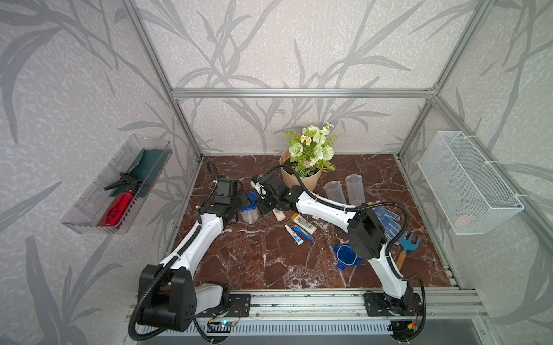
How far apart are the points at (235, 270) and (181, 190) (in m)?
0.524
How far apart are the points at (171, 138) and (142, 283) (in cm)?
76.8
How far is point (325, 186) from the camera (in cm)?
102.7
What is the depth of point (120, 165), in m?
0.713
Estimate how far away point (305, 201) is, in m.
0.634
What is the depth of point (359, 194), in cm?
100.5
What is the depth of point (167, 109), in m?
0.970
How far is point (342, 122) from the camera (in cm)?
111.8
